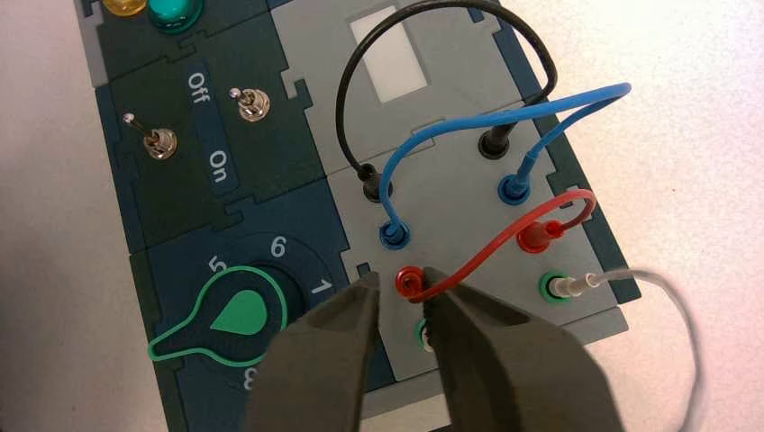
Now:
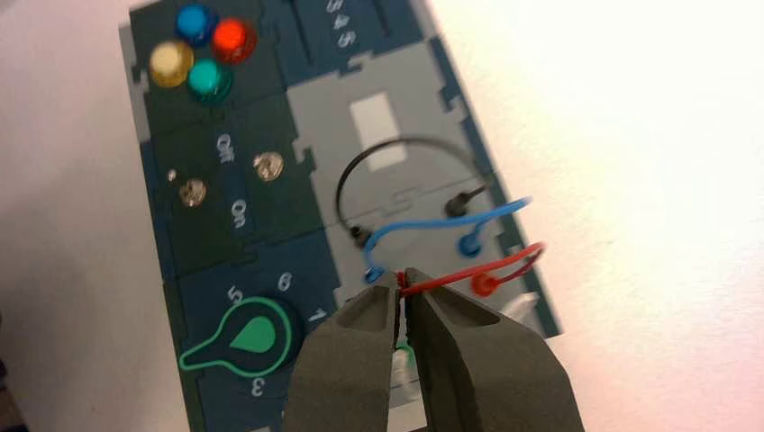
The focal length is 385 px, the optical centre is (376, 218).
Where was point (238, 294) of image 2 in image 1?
[221, 265]
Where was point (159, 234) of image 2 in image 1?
[123, 196]
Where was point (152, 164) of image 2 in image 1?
[111, 111]
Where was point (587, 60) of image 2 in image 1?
out of view
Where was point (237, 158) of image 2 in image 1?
[213, 98]
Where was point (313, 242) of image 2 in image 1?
[313, 195]
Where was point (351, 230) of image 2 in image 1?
[361, 171]
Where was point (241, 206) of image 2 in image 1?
[221, 157]
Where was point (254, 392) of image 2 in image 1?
[246, 386]
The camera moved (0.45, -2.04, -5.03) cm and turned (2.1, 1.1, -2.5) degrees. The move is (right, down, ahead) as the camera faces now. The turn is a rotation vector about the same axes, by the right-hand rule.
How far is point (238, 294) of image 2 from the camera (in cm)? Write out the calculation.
In image 1: (221, 265)
Lens distortion: small
Without the rotation = (221, 265) rotated by (-2.1, -1.1, 2.5) degrees = (209, 273)
Parallax in x = 209 - 238 = -29 px
Pixels from centre = 209 - 376 = -167 px
Depth = (focal length * move right - pixels from centre * move ahead) / parallax = (385 * 0.45 - (-167) * (-5.03)) / (-29) = (173.25 - 840.01) / (-29) = -666.76 / (-29) = 23.0 cm
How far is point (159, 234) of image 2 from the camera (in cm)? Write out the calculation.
In image 1: (123, 196)
Lens distortion: small
Without the rotation = (123, 196) rotated by (-2.1, -1.1, 2.5) degrees = (114, 199)
Parallax in x = 114 - 159 = -45 px
Pixels from centre = 114 - 376 = -262 px
Depth = (focal length * move right - pixels from centre * move ahead) / parallax = (385 * 0.45 - (-262) * (-5.03)) / (-45) = (173.25 - 1317.86) / (-45) = -1144.61 / (-45) = 25.4 cm
